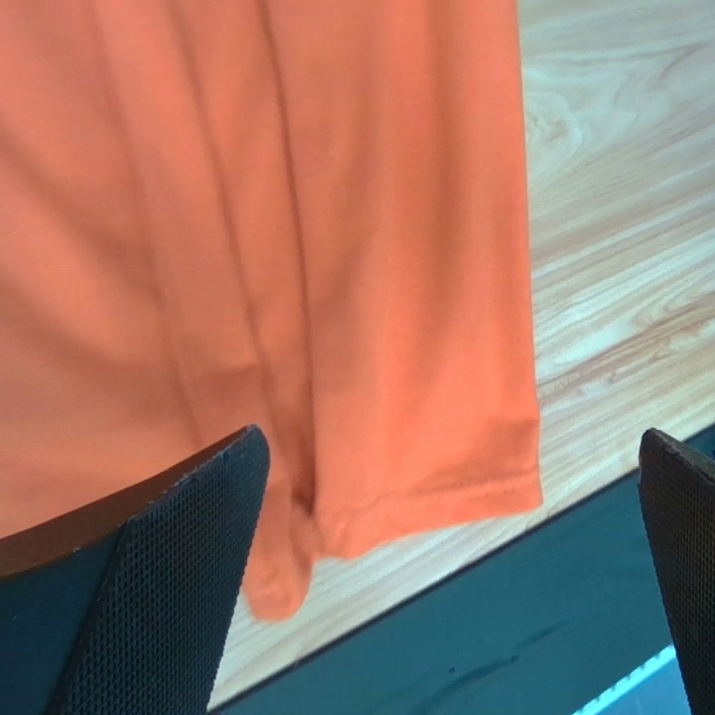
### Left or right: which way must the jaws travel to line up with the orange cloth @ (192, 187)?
left

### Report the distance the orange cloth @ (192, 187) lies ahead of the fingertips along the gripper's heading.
about 98 mm

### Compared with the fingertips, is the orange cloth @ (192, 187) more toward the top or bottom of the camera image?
top

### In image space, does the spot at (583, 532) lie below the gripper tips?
yes

